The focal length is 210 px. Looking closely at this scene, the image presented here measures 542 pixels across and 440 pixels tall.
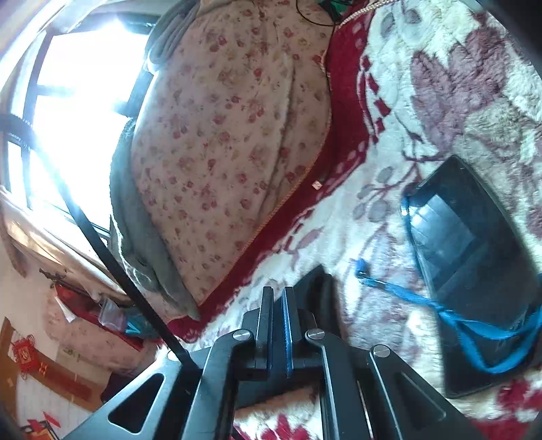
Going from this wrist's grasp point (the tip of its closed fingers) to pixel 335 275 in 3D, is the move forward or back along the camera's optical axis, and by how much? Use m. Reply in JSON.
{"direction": "forward", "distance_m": 0.081}

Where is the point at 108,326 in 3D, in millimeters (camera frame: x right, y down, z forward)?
(-1003, 526, 901)

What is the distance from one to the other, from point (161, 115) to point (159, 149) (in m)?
0.104

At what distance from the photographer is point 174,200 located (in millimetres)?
573

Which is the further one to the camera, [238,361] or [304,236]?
[304,236]

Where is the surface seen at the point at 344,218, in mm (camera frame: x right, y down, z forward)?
(86, -25, 239)

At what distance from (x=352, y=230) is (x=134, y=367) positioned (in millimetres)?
2038

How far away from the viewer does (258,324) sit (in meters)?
0.088

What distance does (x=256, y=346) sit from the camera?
2.98 inches

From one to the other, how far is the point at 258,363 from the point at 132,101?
114.3 centimetres

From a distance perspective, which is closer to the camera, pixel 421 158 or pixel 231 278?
pixel 421 158

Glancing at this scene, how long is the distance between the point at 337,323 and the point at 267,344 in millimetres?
117

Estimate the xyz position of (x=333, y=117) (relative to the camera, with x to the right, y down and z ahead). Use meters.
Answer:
(0.111, -0.225, 0.325)

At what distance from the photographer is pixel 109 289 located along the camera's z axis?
996 mm

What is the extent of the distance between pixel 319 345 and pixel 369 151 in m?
0.278

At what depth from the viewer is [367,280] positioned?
0.530 ft

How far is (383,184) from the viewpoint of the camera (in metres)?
0.204

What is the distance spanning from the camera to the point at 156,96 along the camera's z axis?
428 mm

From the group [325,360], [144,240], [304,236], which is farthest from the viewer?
[144,240]

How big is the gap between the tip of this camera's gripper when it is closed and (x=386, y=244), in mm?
108

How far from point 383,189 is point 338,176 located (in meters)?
0.130

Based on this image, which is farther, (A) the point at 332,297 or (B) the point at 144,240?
(B) the point at 144,240

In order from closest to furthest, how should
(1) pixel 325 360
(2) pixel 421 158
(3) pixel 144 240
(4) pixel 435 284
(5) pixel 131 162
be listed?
(1) pixel 325 360 < (4) pixel 435 284 < (2) pixel 421 158 < (5) pixel 131 162 < (3) pixel 144 240

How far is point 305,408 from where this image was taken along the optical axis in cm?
15.0

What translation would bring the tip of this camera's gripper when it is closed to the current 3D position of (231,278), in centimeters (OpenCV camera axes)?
(-12.0, 7.6, 46.1)

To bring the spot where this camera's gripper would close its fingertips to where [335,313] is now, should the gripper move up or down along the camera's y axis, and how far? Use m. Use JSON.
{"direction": "down", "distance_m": 0.032}

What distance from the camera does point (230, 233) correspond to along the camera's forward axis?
1.769 feet
